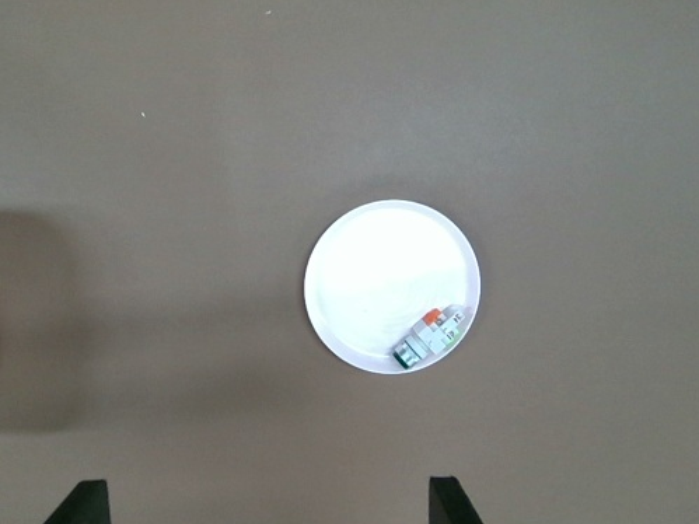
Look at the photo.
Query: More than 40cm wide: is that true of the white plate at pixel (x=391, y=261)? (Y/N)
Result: N
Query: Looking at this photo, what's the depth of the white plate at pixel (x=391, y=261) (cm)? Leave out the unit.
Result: 57.9
